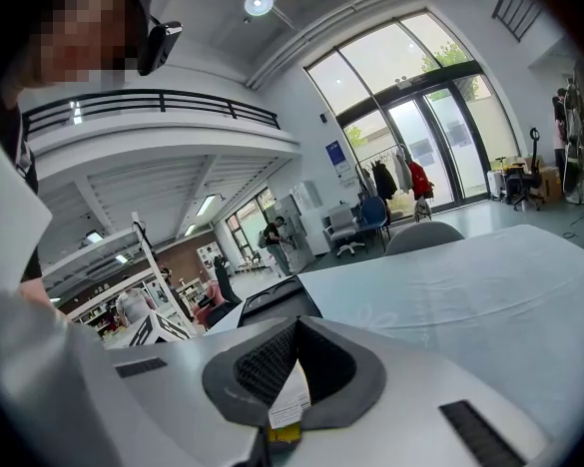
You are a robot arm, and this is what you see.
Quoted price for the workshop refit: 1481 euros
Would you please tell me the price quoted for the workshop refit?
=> The quoted price for the workshop refit is 1481 euros.
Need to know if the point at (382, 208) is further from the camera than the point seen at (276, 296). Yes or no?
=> Yes
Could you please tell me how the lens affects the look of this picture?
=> Wide-angle distortion, with dark corners.
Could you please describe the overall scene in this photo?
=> A dark gripper is in the foreground, close to a large table with a pale covering. Behind it is a tall room with a balcony, chairs, a rack of clothes and big glass doors. One person is partly visible at the left edge, and another is standing further back.
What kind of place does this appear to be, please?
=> A large indoor workspace.
